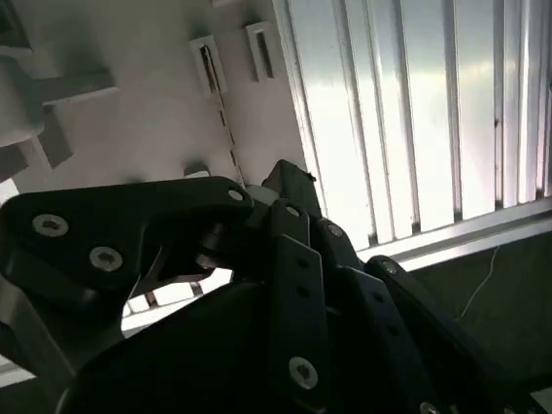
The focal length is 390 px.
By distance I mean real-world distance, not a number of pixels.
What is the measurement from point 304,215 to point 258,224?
2.0 centimetres

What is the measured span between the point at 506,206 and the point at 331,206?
0.542 feet

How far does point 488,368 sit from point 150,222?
0.290 ft

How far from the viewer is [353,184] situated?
32.0cm

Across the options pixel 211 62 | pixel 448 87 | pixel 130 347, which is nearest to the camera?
pixel 130 347

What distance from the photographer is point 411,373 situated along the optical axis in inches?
2.95

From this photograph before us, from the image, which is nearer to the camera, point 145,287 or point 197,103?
point 145,287

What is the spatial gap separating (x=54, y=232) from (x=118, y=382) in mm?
32

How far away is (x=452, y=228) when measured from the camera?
0.349 metres

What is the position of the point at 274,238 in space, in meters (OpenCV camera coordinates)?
(0.000, 0.009, 0.105)

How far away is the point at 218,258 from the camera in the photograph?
4.56 inches

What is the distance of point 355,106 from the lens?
0.296 metres

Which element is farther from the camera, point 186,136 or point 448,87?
point 448,87

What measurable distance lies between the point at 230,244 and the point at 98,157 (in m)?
0.195

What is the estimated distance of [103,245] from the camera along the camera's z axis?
0.248 ft

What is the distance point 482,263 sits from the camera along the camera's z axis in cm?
145.9

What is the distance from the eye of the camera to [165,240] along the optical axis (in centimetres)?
10.0

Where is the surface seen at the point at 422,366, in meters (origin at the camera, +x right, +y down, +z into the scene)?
(0.030, 0.033, 0.079)

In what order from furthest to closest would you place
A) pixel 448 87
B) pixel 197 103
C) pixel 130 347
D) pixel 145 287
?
pixel 448 87 > pixel 197 103 > pixel 145 287 > pixel 130 347

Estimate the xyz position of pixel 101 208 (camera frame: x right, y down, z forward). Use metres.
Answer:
(-0.038, 0.000, 0.084)

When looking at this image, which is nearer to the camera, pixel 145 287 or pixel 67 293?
pixel 67 293

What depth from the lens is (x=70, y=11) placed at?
23.6 cm

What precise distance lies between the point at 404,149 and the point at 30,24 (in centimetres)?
28.0
